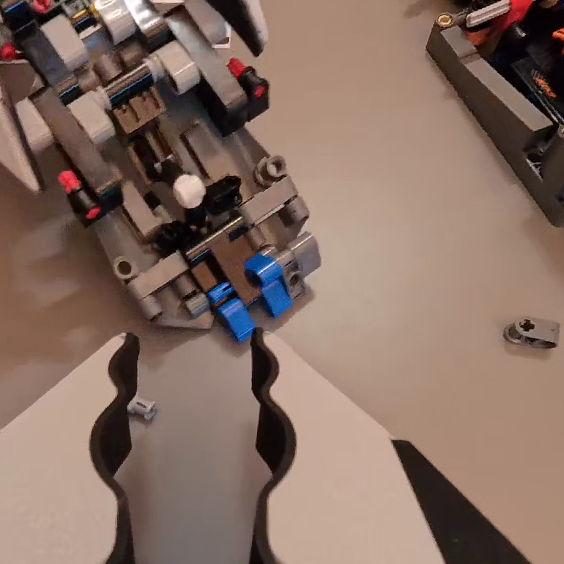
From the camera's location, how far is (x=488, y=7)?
0.232 meters

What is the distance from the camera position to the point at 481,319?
198 mm

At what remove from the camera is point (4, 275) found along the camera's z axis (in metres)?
0.203

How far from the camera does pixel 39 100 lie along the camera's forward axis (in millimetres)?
157

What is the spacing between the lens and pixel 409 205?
0.221m

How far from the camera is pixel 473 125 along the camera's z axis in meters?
0.240

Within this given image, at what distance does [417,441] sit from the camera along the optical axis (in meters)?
0.175

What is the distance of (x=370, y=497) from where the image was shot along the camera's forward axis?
7.9cm

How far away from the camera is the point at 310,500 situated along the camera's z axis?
0.253 feet
